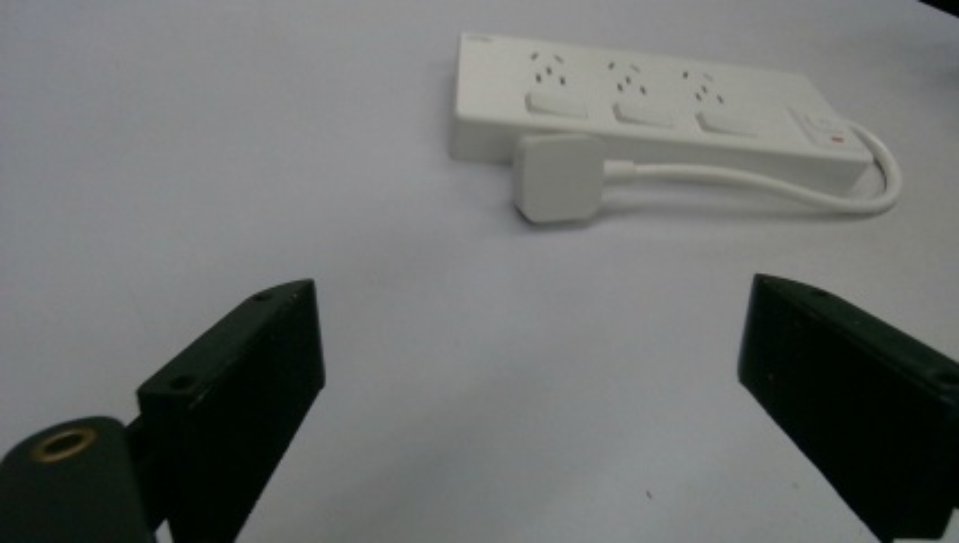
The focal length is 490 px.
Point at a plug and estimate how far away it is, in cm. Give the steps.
Pixel: (557, 159)
Endpoints: (514, 178), (602, 178)
Apparent size = 602 - 514 = 88 px
Actual size ≈ 3.8 cm
Distance from the camera = focal length × actual size / apparent size = 490 × 3.8 / 88 = 21.2 cm
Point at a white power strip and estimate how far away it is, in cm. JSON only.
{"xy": [670, 109], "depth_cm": 25.0}
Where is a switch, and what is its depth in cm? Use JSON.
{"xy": [543, 102], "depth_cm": 23.6}
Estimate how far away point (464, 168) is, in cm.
23.8
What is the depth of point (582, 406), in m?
0.165
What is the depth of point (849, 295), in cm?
21.5
